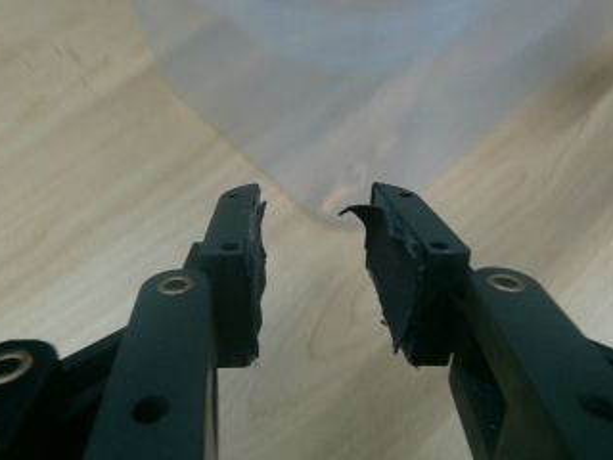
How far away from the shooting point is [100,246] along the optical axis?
7.18 inches

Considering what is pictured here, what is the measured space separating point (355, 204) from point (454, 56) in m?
0.108

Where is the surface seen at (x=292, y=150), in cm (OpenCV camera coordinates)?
(-0.7, -3.8, 20.0)

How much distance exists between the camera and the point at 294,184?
0.191 metres

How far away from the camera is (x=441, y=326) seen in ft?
0.281

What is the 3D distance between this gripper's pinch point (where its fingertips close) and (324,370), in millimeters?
63

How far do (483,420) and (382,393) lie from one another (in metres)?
0.080

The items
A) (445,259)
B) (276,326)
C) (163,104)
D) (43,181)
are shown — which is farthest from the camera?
(163,104)

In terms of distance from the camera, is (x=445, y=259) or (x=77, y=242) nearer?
(x=445, y=259)

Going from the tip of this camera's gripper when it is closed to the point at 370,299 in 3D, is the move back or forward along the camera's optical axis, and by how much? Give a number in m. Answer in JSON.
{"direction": "forward", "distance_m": 0.051}

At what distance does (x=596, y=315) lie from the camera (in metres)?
0.155

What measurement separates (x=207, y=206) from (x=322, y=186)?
53 millimetres

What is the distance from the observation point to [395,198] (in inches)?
4.16

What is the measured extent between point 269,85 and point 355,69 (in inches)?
1.86

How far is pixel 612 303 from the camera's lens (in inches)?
6.16

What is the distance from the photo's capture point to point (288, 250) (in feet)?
0.576

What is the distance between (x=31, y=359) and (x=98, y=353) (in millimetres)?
11

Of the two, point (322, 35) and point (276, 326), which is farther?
point (322, 35)

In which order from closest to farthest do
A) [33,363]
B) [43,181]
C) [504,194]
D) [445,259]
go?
[33,363], [445,259], [504,194], [43,181]

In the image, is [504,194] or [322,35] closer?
[504,194]

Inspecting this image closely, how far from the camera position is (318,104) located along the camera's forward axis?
0.215 meters

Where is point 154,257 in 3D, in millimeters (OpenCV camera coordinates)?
(-66, 12, 178)

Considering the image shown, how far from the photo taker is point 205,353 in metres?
0.060

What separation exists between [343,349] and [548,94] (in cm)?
16.1

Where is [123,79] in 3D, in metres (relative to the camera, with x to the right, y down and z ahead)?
(-0.108, -0.088, 0.239)

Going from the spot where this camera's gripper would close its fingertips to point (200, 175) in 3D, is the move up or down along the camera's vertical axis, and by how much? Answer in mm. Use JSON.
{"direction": "up", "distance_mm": 28}

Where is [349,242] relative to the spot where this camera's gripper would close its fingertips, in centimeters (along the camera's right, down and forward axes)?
(1.3, 0.3, 6.3)
